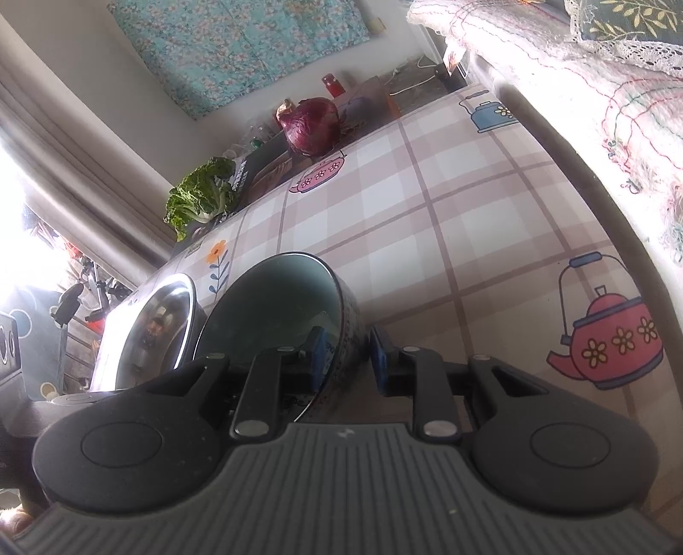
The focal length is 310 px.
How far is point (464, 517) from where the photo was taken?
33 millimetres

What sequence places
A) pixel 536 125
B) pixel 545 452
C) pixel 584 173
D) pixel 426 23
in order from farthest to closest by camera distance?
pixel 426 23 → pixel 536 125 → pixel 584 173 → pixel 545 452

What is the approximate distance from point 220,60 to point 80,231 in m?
1.234

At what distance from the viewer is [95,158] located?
4.236ft

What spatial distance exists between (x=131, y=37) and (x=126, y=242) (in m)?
1.298

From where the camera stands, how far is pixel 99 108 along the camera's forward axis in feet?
3.760

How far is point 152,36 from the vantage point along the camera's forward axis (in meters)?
1.301

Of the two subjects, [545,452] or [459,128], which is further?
[459,128]

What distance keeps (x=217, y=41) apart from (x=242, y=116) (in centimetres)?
54.6

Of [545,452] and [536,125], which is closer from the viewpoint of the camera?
[545,452]

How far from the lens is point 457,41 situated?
0.293 metres

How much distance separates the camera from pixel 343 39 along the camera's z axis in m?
1.489

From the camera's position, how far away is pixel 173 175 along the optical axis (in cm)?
154.3

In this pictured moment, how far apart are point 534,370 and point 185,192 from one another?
1.981 feet

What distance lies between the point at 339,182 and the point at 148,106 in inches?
72.84

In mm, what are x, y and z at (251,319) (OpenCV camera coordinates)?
(-59, 37, 190)

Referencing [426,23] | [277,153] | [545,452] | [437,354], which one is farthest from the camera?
[277,153]

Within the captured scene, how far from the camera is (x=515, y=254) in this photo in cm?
16.7

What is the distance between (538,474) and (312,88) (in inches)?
79.36

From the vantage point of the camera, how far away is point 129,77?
4.440 feet

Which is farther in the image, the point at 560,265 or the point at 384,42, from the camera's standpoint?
the point at 384,42

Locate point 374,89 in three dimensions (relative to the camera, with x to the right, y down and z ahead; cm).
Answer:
(5.2, -31.5, 53.3)

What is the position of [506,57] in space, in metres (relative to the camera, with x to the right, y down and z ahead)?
(0.136, -0.171, 0.207)
